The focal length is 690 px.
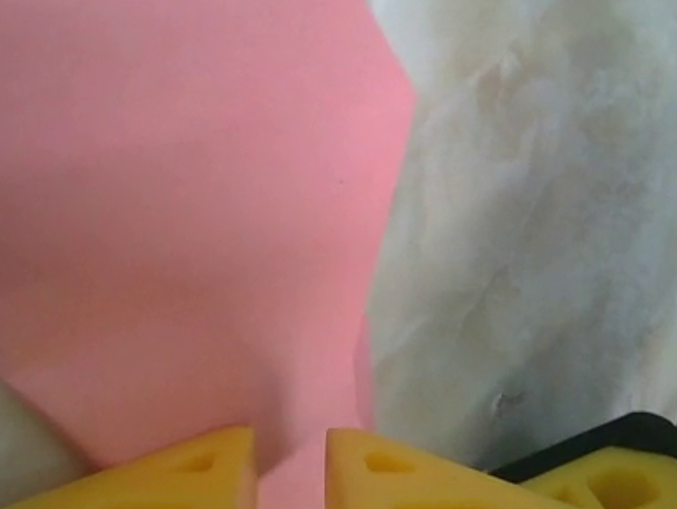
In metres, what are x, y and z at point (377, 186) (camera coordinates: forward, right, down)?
(0.106, 0.006, -0.010)

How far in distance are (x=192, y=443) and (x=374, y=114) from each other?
0.174 ft

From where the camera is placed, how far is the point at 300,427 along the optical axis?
10.2 cm

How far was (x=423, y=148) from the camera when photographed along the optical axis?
0.116m

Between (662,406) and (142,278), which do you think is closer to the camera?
(142,278)

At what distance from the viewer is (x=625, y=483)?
11.9 centimetres

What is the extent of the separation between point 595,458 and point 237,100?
0.288 ft

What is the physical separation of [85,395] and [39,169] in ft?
0.085

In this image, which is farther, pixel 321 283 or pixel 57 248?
pixel 321 283

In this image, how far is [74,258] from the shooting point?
72mm

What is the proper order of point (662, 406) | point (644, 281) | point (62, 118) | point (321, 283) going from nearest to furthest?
point (62, 118), point (321, 283), point (644, 281), point (662, 406)

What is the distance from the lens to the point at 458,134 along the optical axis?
12.2 cm

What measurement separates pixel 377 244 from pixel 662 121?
12.2 cm

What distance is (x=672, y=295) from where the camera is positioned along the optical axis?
8.65 inches

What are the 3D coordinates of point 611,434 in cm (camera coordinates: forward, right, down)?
(13.0, 4.9, 3.2)

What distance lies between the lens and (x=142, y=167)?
75mm

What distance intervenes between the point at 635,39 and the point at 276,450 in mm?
135

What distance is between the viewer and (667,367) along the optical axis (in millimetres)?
227

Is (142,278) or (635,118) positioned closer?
(142,278)

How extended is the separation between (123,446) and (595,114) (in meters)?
0.128

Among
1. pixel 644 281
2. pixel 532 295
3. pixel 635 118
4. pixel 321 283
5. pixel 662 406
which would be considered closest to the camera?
pixel 321 283

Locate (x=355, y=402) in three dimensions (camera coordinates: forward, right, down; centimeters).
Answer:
(11.0, 0.2, 2.3)

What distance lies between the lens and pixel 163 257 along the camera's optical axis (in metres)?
0.080
